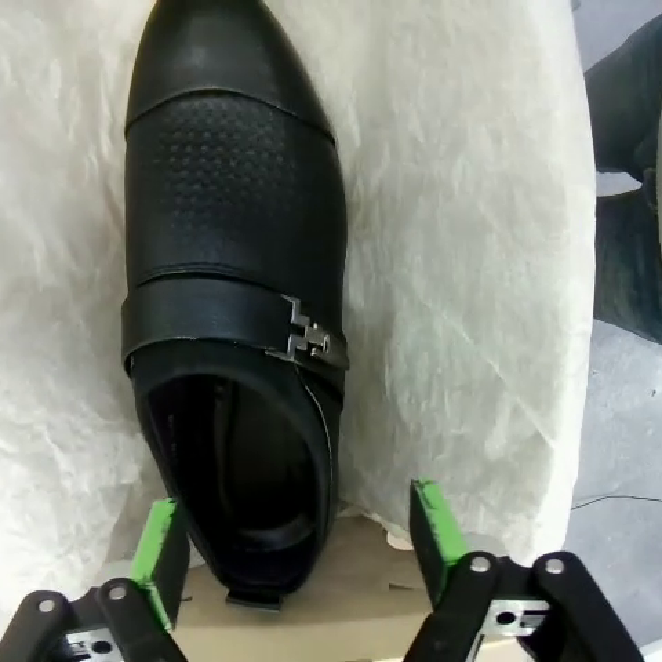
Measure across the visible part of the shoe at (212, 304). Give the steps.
True span: about 8.5 cm
Edges: (124, 304), (341, 304)
Span in pixels = 341 - 124 = 217 px
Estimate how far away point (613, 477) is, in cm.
127.5
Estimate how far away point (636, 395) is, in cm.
119.4
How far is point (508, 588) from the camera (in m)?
0.088
